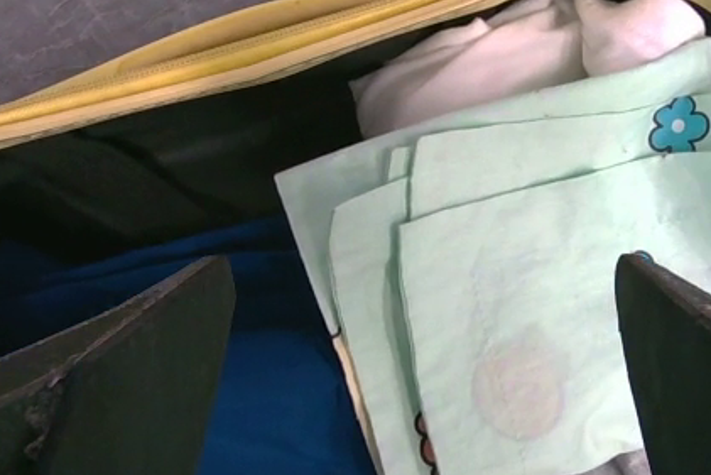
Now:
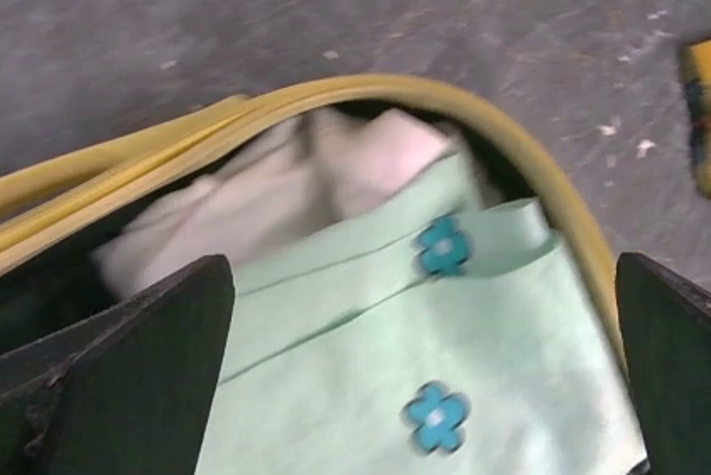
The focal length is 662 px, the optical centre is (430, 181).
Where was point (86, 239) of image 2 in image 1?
[349, 66]
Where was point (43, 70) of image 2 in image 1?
out of view
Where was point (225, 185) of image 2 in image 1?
[496, 31]
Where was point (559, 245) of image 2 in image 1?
out of view
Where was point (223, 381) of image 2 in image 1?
[474, 200]
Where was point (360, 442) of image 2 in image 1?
[576, 287]
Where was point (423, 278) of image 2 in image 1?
[652, 152]
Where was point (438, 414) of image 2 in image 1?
hidden
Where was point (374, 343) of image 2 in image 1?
[601, 201]
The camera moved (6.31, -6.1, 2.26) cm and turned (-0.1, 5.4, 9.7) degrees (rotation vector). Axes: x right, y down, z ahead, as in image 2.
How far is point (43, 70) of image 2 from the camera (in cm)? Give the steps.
Match in image 1: out of view, so can't triangulate
Depth ≈ 31.0 cm
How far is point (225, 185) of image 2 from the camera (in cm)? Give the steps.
Match in image 1: (496, 31)
Lens distortion: small
Corrected for the turn = (496, 31) rotated by (0.1, -5.4, -9.7) degrees = (408, 27)
Disparity in x = 408 - 225 = 183 px
Pixels from centre = 408 - 430 = -22 px
Depth = (focal length · move right - pixels from centre · move ahead) / disparity = (662 · 6.31 - (-22) · 2.26) / 183 = (4177.22 - (-49.72)) / 183 = 4226.94 / 183 = 23.1 cm
